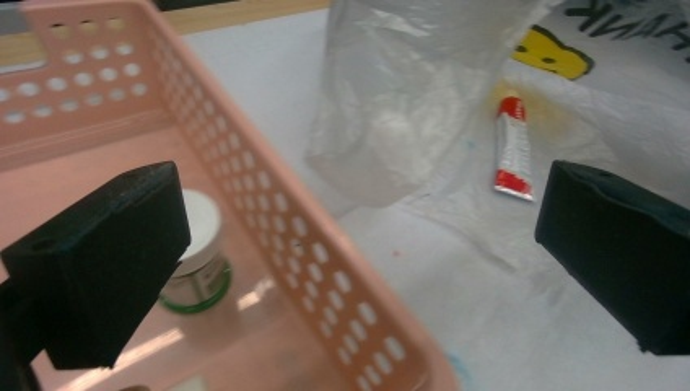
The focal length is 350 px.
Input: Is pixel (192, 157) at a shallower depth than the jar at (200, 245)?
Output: No.
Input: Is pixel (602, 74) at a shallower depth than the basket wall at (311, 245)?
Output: No.
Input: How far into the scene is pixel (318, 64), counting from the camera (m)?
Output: The camera is 0.353 metres from pixel (318, 64).
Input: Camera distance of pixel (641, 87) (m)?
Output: Somewhere near 0.353 metres.
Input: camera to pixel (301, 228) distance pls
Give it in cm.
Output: 14.8 centimetres or so.
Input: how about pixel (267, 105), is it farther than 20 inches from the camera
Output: No.
